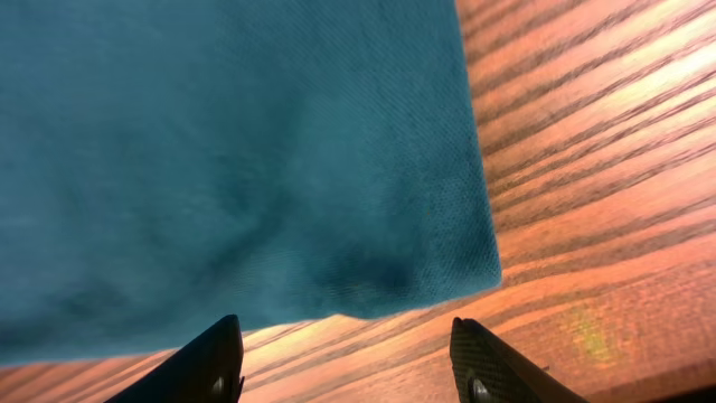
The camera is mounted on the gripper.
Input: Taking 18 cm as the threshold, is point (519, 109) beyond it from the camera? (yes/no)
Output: no
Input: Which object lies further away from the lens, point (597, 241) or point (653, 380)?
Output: point (653, 380)
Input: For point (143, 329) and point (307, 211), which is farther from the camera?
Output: point (143, 329)
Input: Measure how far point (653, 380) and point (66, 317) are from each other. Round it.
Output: approx. 25 cm
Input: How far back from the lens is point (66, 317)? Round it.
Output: approx. 14 cm
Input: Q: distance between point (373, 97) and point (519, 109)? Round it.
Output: approx. 4 cm
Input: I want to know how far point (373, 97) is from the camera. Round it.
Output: approx. 10 cm
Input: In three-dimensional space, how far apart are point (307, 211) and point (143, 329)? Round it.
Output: approx. 9 cm
